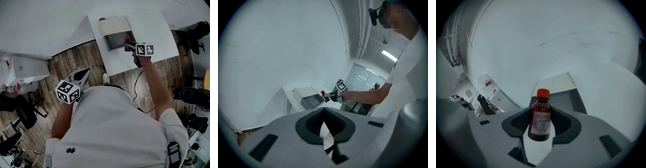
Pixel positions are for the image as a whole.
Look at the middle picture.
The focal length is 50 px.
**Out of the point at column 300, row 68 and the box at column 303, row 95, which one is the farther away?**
The point at column 300, row 68 is farther.

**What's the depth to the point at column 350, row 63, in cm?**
Around 251.6 cm.

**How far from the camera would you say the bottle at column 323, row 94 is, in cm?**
I'd say 40.4 cm.

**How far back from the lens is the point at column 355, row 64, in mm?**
Looks like 2416 mm.

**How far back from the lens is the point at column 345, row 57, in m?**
1.654 m.

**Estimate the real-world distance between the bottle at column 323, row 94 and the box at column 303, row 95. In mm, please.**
That's roughly 170 mm.

